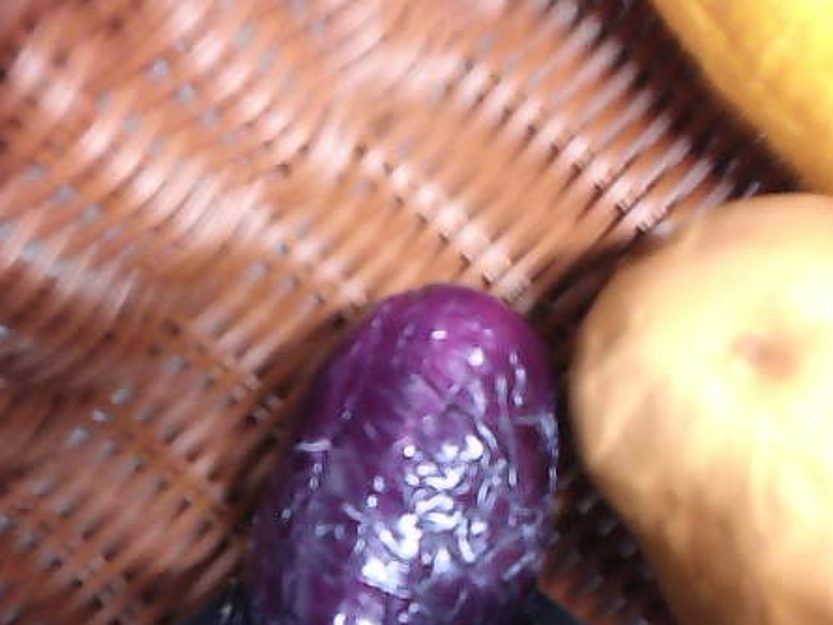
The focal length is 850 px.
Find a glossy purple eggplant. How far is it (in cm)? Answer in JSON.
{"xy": [401, 567], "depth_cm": 9.7}
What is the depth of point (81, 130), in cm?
11.0
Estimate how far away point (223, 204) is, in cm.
12.3
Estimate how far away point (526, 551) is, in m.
0.10
